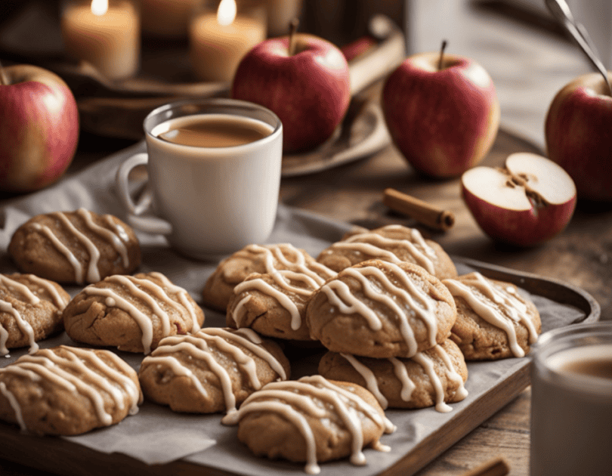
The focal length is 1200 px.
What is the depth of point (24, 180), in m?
0.80
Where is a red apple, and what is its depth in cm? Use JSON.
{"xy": [441, 113], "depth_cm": 80.8}
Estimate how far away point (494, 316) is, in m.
0.63
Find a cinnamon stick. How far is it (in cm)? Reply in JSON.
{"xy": [418, 210], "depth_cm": 77.8}
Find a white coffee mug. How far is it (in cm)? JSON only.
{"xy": [207, 182], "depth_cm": 70.8}
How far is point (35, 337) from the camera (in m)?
0.64
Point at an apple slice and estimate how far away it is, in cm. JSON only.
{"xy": [520, 199], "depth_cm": 74.6}
